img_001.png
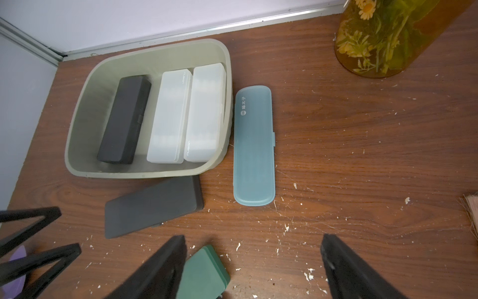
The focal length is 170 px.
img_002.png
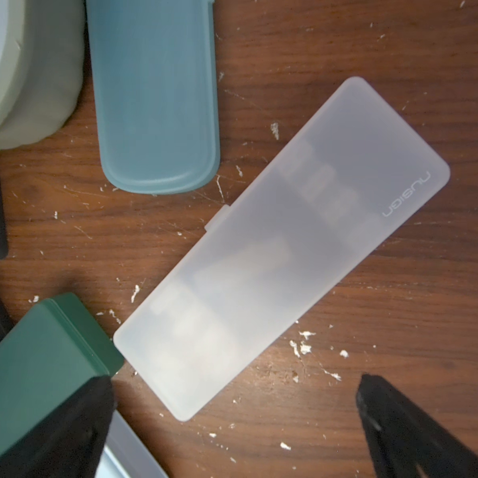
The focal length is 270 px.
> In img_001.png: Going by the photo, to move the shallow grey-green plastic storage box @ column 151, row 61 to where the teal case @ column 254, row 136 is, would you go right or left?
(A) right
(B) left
(A)
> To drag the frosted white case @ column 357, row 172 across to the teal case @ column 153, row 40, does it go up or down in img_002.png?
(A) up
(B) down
(A)
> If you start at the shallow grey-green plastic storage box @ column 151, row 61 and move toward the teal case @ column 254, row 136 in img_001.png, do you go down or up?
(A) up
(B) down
(B)
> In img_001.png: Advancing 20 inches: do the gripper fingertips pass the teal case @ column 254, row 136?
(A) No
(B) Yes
(B)
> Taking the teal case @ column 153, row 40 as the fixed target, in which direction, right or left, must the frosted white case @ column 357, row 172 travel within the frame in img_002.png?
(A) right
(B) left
(B)
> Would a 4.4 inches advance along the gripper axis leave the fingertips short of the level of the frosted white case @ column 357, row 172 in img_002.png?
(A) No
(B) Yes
(A)
